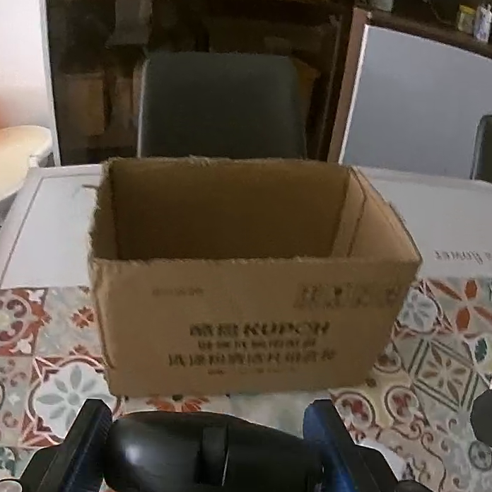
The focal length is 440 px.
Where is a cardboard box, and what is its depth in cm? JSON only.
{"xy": [256, 275], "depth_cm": 27.7}
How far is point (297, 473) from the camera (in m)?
0.091
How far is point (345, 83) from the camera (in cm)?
111.1
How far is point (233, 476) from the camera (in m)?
0.091
